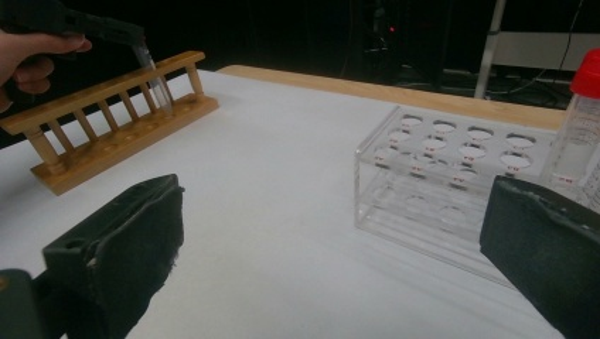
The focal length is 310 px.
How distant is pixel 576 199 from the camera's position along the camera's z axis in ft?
0.508

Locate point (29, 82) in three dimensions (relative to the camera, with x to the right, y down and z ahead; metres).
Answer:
(-0.288, -0.092, 0.326)

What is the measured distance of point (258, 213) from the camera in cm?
27.6

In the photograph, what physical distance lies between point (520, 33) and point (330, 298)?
162.3 centimetres

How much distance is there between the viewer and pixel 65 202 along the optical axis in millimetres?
326

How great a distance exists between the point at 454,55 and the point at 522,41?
60.9 cm

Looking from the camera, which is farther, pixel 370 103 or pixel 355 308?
pixel 370 103

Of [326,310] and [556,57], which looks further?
[556,57]

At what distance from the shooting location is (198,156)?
0.369 metres

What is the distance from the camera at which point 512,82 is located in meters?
1.757

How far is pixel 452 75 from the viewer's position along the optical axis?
2012 mm

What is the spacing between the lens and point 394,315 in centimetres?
18.8

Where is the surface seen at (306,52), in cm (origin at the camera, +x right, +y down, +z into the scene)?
(3.6, -59.6, 157.9)

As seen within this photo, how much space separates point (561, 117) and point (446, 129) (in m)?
0.265

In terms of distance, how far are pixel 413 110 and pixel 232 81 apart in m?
0.408

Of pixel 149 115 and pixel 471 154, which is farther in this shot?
pixel 149 115

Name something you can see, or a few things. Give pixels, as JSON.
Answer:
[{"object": "clear rack", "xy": [453, 184]}]

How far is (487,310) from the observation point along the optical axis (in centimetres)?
18.3
